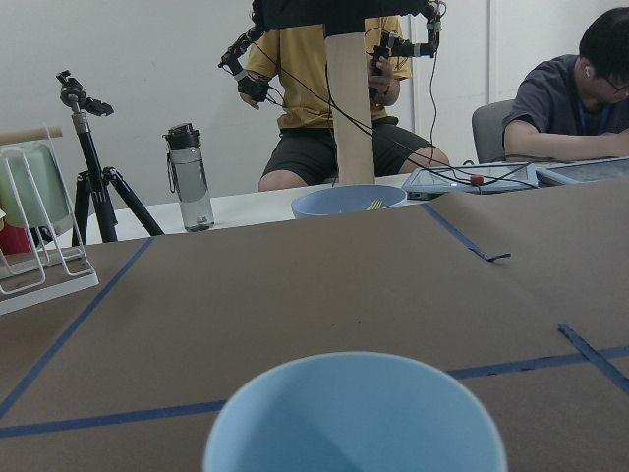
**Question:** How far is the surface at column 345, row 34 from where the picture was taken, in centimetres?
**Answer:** Approx. 114.2 centimeters

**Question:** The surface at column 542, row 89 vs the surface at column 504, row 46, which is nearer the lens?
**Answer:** The surface at column 542, row 89

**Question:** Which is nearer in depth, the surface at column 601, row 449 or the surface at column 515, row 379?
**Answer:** The surface at column 601, row 449

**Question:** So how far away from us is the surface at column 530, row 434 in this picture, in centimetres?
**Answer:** Approx. 24.6 centimeters

